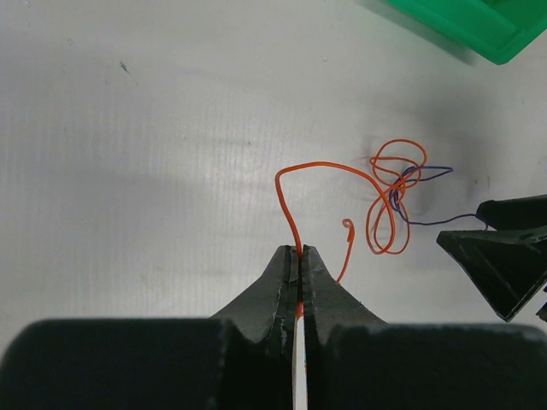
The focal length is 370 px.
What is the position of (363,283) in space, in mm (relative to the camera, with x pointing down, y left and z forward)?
(68, -78, 314)

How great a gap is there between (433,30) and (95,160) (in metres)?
0.278

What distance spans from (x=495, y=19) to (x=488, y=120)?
102 millimetres

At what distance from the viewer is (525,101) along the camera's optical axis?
338mm

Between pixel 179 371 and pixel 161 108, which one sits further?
pixel 161 108

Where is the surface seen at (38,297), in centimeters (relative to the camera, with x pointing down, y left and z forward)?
(5.9, 14.9, 24.3)

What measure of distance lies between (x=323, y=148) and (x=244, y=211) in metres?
0.078

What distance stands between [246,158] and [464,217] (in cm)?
21.9

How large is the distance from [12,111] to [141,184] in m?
0.080

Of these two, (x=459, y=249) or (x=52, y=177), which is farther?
(x=459, y=249)

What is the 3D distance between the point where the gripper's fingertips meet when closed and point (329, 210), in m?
0.149

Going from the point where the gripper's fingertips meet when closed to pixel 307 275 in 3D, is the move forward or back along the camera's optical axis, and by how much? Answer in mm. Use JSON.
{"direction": "back", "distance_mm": 44}

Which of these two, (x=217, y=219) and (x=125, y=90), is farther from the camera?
(x=217, y=219)

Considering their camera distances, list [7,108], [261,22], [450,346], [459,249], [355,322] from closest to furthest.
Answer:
[450,346], [355,322], [7,108], [261,22], [459,249]

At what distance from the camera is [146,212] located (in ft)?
0.829

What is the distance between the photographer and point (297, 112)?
0.272 m

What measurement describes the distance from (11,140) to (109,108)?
5.7 cm

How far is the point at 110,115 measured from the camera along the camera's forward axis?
0.237 meters

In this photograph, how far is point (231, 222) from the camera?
27.1cm

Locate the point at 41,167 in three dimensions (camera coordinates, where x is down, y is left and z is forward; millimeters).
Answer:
(-22, 140, 231)

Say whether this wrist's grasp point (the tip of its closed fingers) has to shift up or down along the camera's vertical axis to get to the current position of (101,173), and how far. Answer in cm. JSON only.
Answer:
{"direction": "up", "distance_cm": 3.9}

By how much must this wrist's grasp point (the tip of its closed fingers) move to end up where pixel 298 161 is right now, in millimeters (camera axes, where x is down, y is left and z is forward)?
(-53, -9, 129)

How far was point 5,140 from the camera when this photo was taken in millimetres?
224

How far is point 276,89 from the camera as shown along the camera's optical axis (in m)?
0.265

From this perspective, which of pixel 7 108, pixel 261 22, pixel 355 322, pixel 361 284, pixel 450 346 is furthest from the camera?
pixel 361 284

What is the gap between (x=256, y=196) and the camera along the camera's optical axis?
273mm

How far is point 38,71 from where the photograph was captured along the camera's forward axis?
22.3cm
